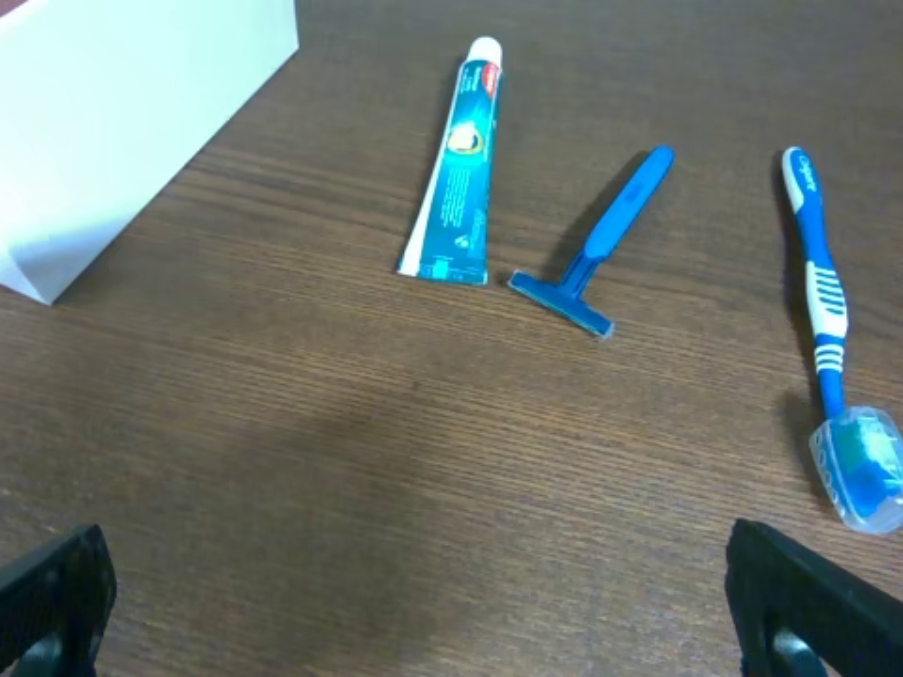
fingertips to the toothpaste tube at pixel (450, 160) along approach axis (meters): 0.196
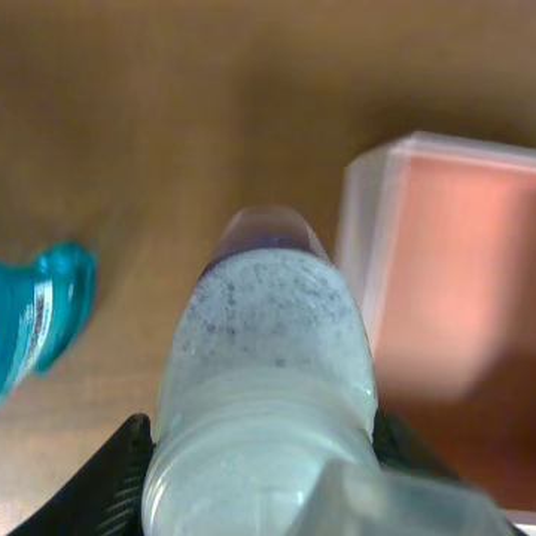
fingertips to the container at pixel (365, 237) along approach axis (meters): 0.186
